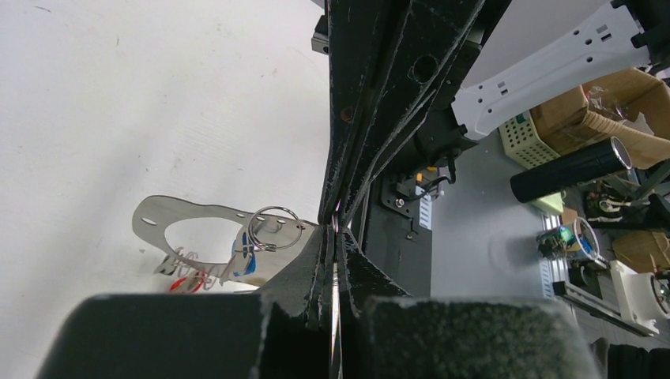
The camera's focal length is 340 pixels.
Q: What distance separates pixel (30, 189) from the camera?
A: approx. 11.8 inches
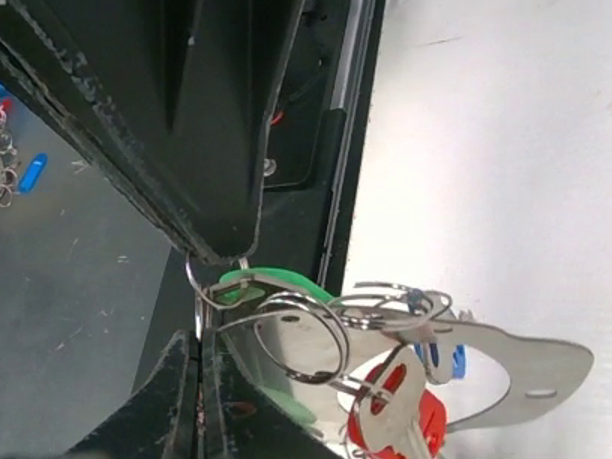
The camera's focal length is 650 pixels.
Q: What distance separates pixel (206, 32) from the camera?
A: approx. 4.7 inches
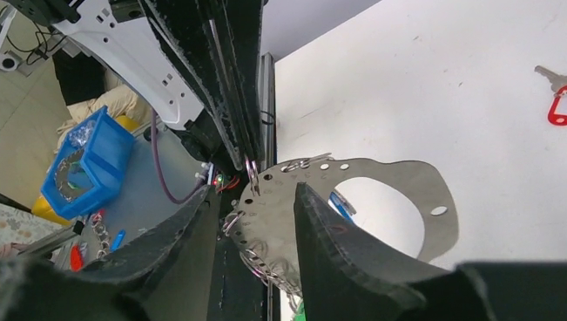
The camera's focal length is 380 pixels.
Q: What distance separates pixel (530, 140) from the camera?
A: approx. 15.1 inches
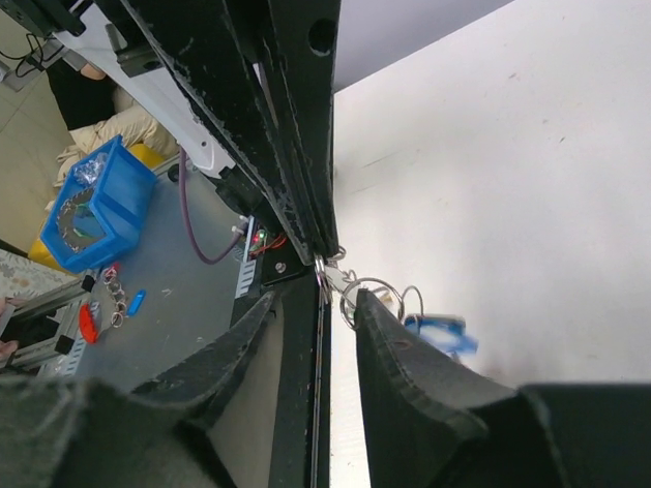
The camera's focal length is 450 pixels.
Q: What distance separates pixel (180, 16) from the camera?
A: approx. 3.8 inches
